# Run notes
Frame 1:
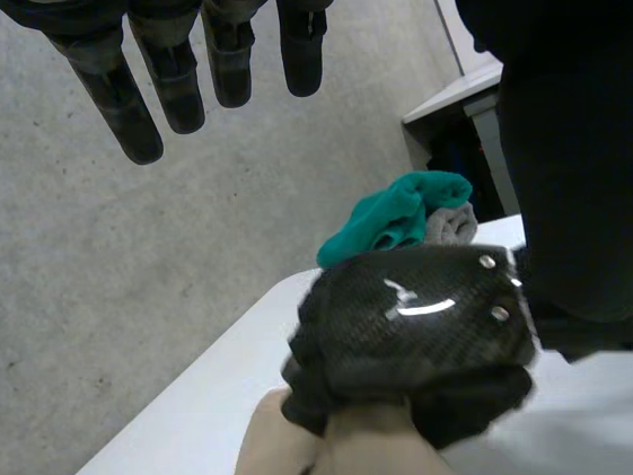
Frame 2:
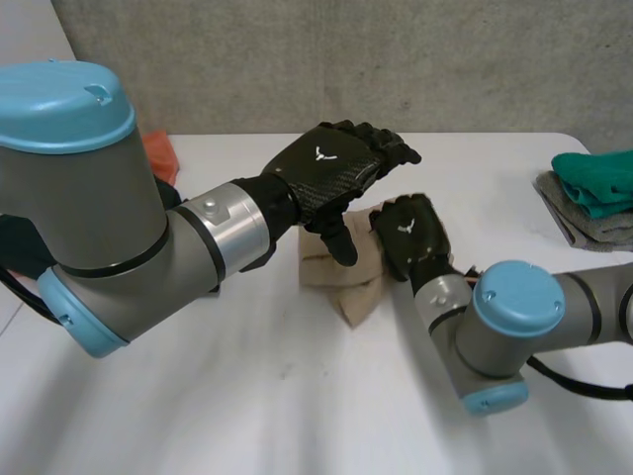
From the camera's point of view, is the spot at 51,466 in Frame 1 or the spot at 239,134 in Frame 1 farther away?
The spot at 239,134 in Frame 1

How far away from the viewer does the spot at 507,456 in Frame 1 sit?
Roughly 301 millimetres

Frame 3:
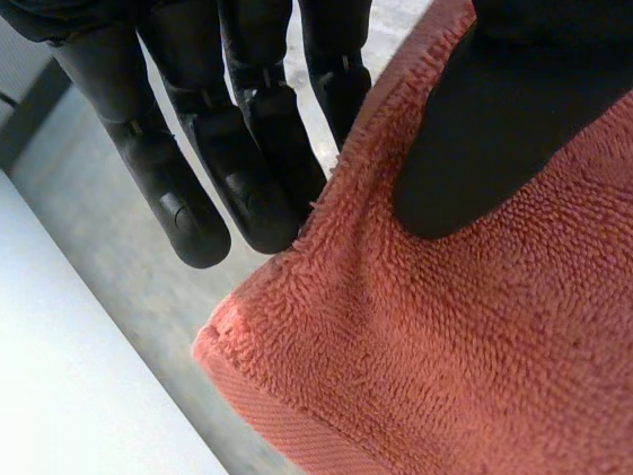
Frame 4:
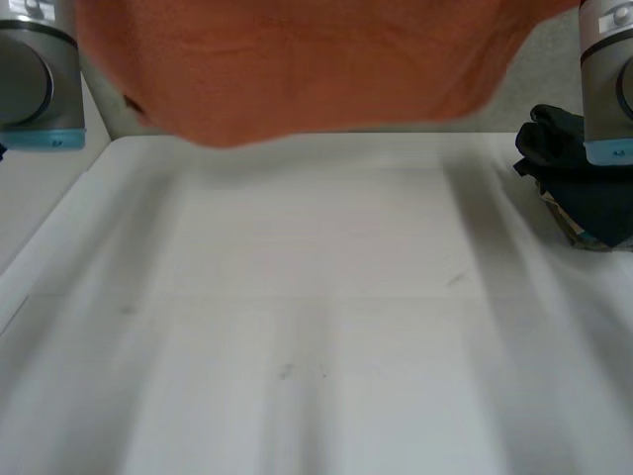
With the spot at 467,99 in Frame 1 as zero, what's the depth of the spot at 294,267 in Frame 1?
Roughly -566 millimetres

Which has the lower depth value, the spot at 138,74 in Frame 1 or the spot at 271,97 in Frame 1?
The spot at 138,74 in Frame 1

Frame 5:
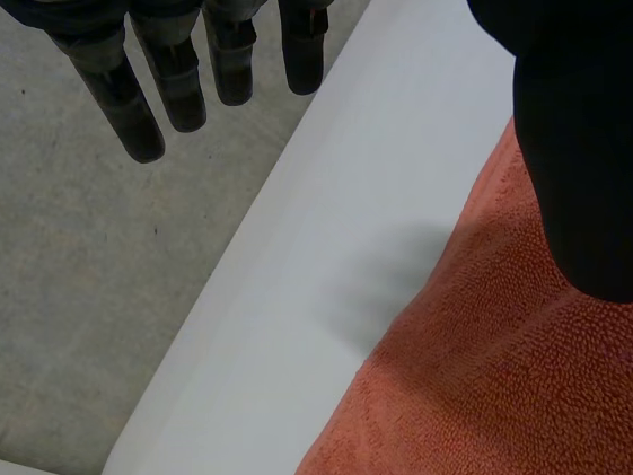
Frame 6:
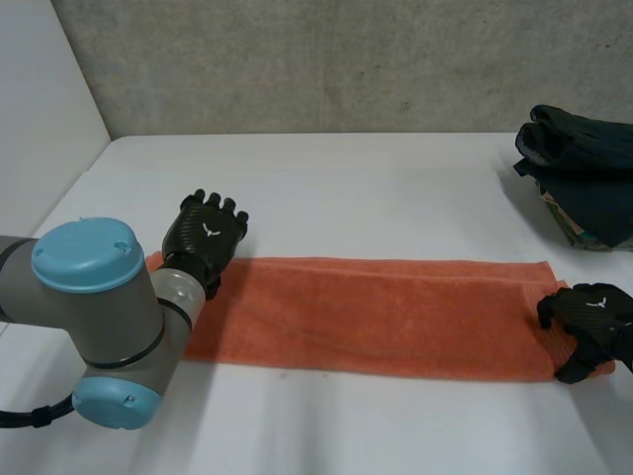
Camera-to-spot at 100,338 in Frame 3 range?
Roughly 686 millimetres

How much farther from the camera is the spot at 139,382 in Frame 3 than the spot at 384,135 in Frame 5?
235 millimetres

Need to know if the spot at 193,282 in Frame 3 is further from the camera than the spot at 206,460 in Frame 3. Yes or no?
Yes

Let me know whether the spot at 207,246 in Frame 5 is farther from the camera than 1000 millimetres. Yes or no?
No

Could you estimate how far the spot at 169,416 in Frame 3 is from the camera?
Roughly 601 millimetres

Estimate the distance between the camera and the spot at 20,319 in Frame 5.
Roughly 568 millimetres

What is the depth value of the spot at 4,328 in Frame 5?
Roughly 561 millimetres

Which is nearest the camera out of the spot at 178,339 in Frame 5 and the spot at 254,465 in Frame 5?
The spot at 254,465 in Frame 5

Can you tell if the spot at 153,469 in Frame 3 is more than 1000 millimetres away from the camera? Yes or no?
No

